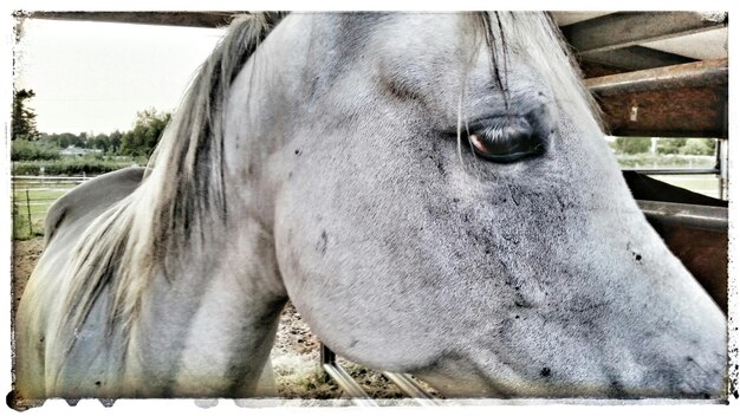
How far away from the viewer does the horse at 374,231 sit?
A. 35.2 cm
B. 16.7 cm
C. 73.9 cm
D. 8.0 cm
C
